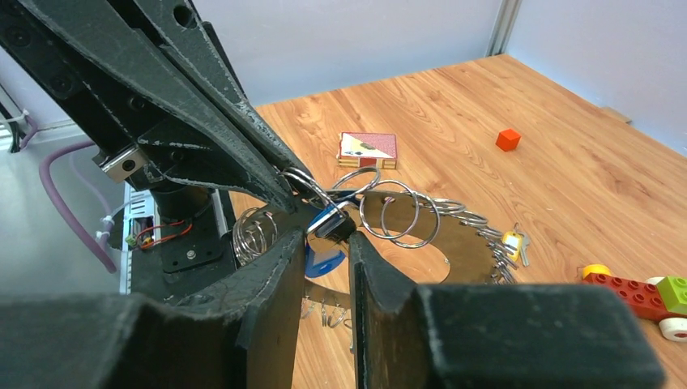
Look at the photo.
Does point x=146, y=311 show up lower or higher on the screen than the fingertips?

lower

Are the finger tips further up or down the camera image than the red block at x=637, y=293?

up

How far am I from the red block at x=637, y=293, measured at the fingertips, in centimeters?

39.1 cm

